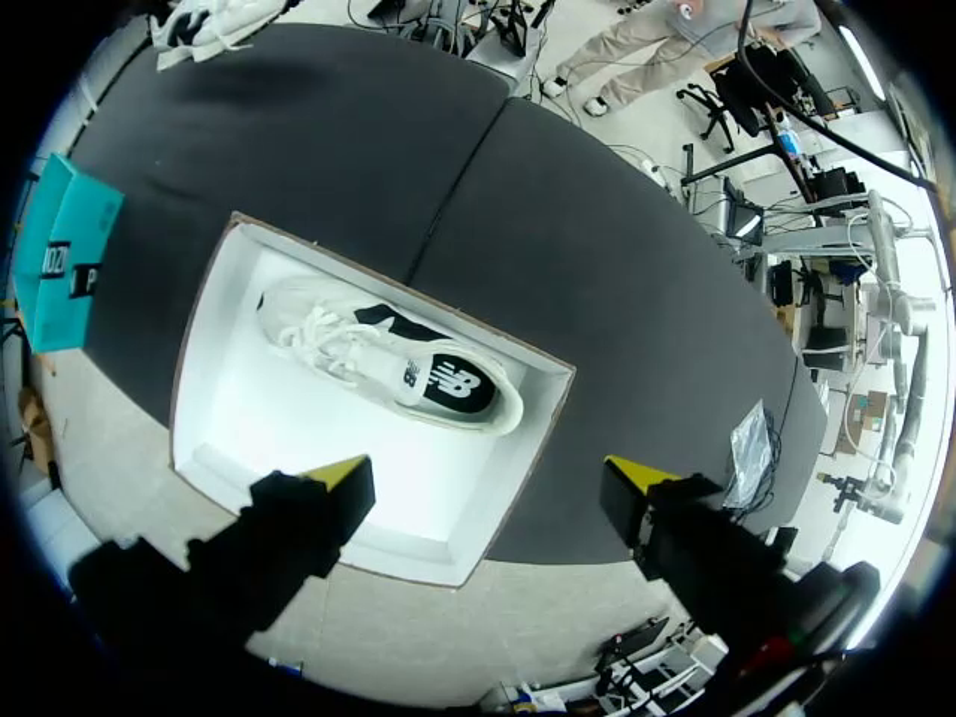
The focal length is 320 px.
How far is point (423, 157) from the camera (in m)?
0.34
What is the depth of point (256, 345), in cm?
30.5
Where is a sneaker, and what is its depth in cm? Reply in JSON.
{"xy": [339, 329], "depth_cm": 25.9}
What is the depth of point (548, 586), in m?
1.42
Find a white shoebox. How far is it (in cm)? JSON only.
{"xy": [254, 414], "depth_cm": 30.9}
